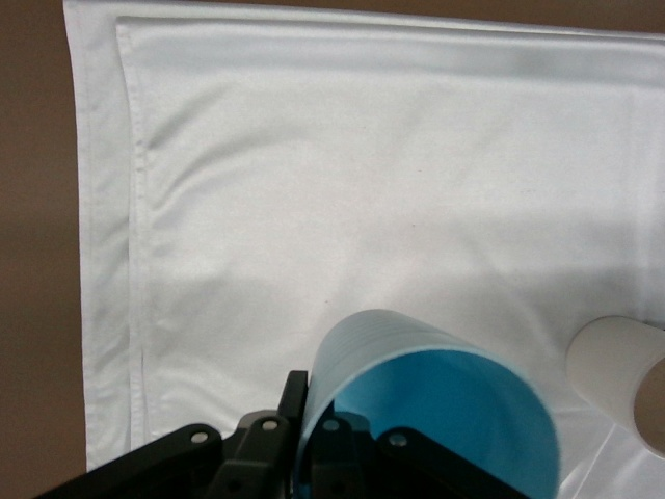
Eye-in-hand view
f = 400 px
In this image, the depth of the blue cup seen at <436, 405> is roughly 8 in.
The spot at <120, 64> has a depth from the camera of 13 in.
The picture puts the spot at <259, 164> at a depth of 14 in.
The segment joining the spot at <247, 358> and the blue cup seen at <436, 405> has a length of 8 in.
The camera sees the spot at <9, 207> at a depth of 13 in.
Of the spot at <629, 468> and the spot at <52, 270>, the camera is closer to the spot at <52, 270>.
